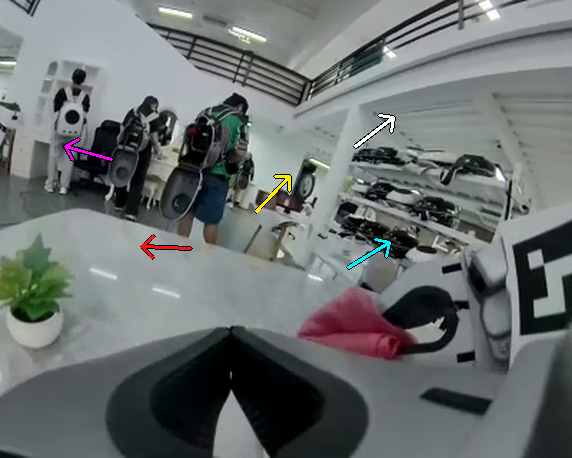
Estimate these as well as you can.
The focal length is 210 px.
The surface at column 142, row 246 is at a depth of 0.42 meters.
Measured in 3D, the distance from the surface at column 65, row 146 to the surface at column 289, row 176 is 5.43 meters.
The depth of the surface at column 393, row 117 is 3.25 meters.
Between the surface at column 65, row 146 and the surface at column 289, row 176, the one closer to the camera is the surface at column 65, row 146.
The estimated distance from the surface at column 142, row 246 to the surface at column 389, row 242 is 2.15 meters.
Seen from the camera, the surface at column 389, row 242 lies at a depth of 2.10 meters.
